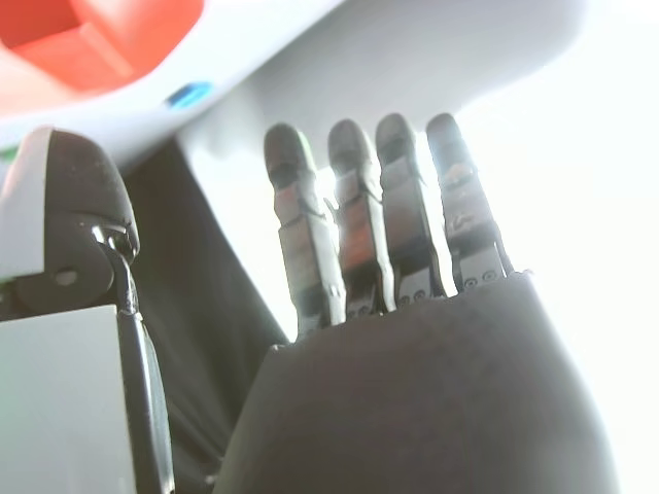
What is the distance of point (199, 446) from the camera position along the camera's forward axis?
2.481ft

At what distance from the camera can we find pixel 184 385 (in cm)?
74.6

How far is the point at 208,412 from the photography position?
0.760 metres
